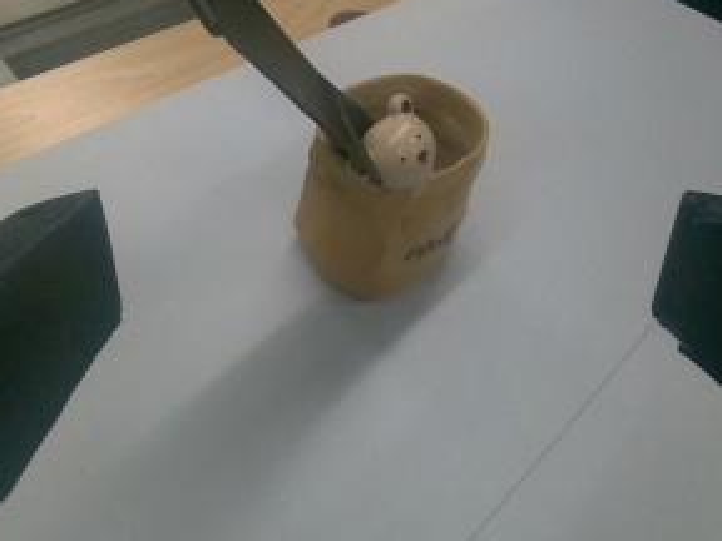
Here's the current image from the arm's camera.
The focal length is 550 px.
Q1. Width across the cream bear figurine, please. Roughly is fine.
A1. Approx. 0.02 meters

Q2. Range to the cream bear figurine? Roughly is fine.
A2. Approx. 0.19 meters

